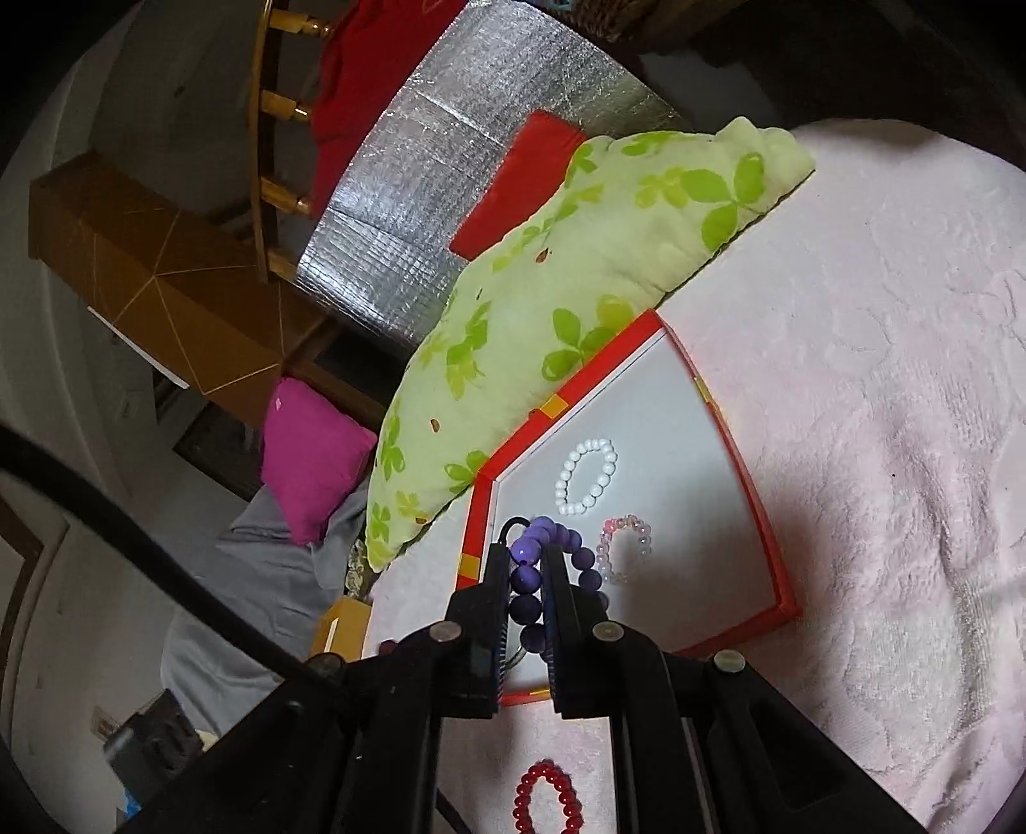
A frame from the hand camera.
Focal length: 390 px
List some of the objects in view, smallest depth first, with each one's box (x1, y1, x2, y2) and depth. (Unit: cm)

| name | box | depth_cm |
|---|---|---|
| red and white box | [457, 311, 800, 704] | 17.8 |
| pink bead bracelet | [595, 515, 652, 583] | 24.7 |
| white bead bracelet | [555, 439, 618, 515] | 31.7 |
| green floral pillow | [367, 119, 813, 571] | 31.9 |
| red cushion | [449, 111, 587, 260] | 67.5 |
| gray blanket | [161, 481, 368, 736] | 81.6 |
| magenta pillow | [262, 378, 377, 545] | 88.9 |

